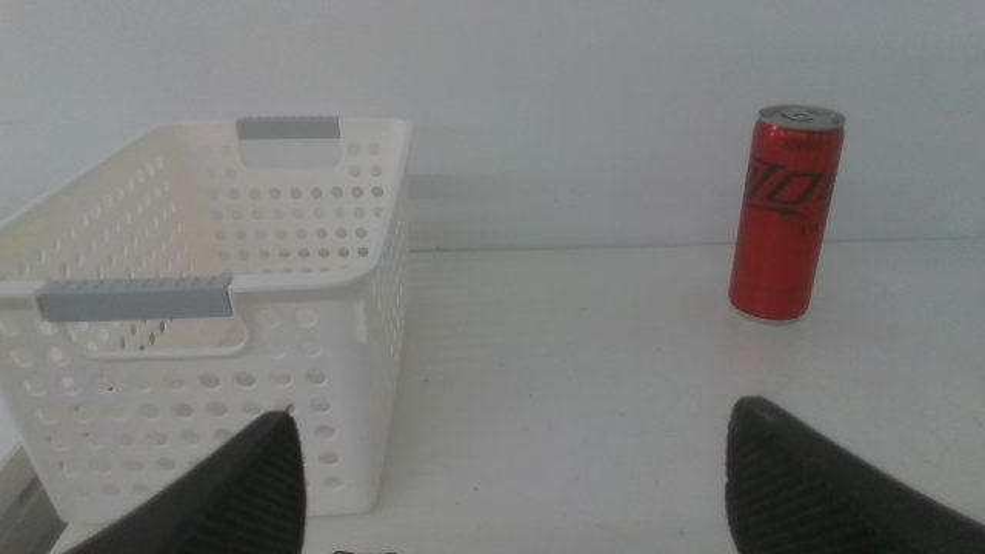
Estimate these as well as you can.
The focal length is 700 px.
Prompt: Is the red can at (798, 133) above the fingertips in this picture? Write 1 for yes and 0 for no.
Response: 1

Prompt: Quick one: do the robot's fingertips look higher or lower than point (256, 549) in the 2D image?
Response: higher

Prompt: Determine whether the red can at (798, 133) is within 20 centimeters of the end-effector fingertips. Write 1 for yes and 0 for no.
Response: 0

